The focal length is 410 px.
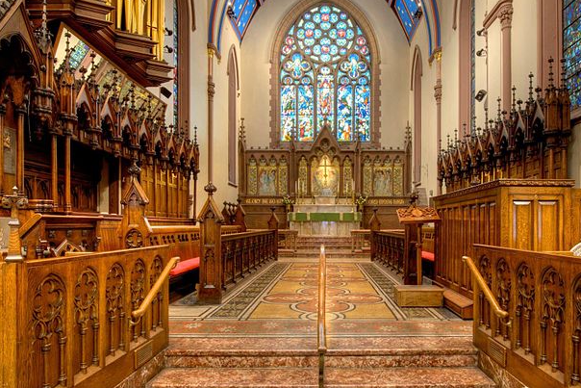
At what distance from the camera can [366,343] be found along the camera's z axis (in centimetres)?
357

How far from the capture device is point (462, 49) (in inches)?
471

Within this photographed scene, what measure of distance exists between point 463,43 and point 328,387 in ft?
38.6

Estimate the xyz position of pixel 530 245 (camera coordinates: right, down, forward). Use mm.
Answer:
(2305, 499, 3735)

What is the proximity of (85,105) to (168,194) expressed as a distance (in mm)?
3740

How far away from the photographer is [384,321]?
433 cm

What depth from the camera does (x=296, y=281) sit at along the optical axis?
727 centimetres

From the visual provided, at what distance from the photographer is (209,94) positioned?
48.3 feet

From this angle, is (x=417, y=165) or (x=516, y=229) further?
(x=417, y=165)

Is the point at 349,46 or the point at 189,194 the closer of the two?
the point at 189,194

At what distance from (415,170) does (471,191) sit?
525 inches

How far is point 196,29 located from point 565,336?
1344 centimetres

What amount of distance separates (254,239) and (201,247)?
295 centimetres

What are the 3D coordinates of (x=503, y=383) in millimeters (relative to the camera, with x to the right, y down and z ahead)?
(1596, 1420, 2897)

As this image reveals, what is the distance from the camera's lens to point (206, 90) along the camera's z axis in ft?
47.5

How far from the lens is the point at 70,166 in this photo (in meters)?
7.31

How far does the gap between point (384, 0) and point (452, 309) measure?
1868cm

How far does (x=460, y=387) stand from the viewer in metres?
3.03

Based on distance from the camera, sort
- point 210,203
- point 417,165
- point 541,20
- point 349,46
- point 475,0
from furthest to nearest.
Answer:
point 349,46, point 417,165, point 475,0, point 541,20, point 210,203

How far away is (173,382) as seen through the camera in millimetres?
3244

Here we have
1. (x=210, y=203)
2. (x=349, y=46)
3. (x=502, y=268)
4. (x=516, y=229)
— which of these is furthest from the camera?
(x=349, y=46)

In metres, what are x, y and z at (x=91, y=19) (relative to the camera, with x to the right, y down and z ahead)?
(-3.06, -2.69, 6.67)

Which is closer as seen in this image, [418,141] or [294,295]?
[294,295]
